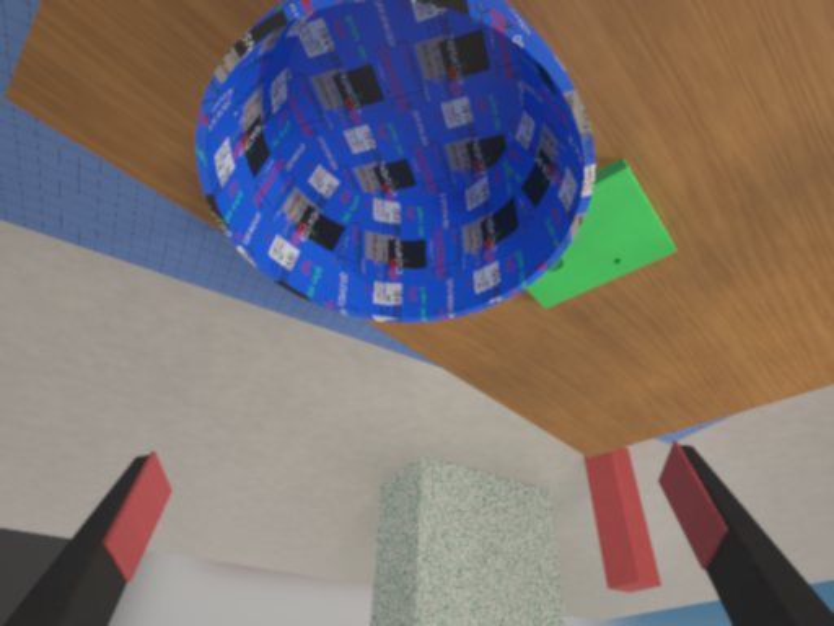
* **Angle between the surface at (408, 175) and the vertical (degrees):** 90 degrees
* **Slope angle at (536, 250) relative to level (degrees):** 84 degrees
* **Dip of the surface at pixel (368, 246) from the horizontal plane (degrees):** 77 degrees
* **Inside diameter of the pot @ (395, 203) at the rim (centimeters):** 16.0 cm
